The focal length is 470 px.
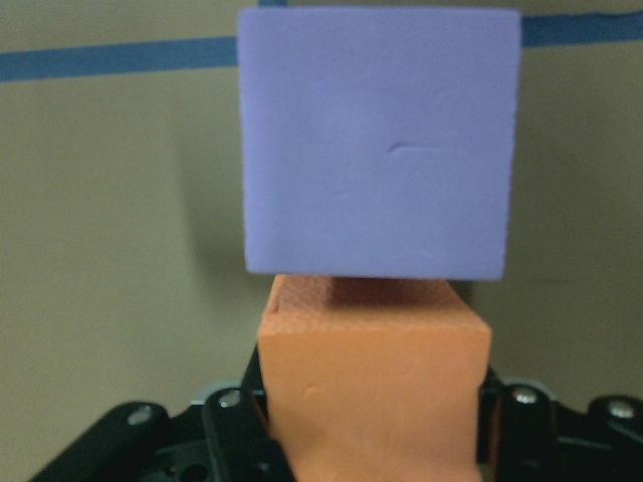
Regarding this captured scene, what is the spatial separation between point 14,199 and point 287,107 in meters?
0.133

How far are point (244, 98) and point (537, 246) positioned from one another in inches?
4.66

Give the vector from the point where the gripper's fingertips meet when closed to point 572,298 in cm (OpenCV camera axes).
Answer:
(7.6, -1.7, 1.1)

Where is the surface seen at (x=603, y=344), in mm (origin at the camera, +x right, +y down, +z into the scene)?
(101, 39, 172)

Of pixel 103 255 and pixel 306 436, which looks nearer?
pixel 306 436

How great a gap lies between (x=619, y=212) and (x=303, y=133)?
0.408ft

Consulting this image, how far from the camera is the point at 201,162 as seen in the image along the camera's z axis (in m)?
0.168

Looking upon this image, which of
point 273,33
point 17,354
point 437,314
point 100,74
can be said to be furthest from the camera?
point 17,354

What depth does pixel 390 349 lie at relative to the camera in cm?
11.3

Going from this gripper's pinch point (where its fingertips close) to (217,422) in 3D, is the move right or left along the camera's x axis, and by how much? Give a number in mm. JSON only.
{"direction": "left", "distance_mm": 35}

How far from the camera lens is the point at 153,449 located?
0.316ft

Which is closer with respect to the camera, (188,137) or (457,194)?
(457,194)

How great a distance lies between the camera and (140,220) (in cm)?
17.3

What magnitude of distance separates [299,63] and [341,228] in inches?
1.41

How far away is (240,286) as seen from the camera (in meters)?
0.176

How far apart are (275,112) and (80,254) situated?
118 millimetres

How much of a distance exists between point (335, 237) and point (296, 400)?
1.69 inches

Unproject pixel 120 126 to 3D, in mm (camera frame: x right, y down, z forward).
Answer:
(-75, -40, 167)

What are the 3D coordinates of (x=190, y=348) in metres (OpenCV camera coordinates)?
(-0.054, 0.042, 0.182)

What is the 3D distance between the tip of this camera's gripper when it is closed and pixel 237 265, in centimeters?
5.6

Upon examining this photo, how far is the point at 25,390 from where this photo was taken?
189 millimetres

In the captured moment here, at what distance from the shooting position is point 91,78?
6.49 inches

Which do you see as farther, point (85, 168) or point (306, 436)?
point (85, 168)

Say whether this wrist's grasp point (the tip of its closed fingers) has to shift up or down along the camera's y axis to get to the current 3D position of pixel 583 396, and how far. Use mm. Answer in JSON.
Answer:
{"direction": "down", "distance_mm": 20}

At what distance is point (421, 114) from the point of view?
99 mm

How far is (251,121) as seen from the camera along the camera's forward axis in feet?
0.329

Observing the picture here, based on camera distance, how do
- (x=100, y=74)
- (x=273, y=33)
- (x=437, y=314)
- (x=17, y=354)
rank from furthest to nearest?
(x=17, y=354) → (x=100, y=74) → (x=437, y=314) → (x=273, y=33)
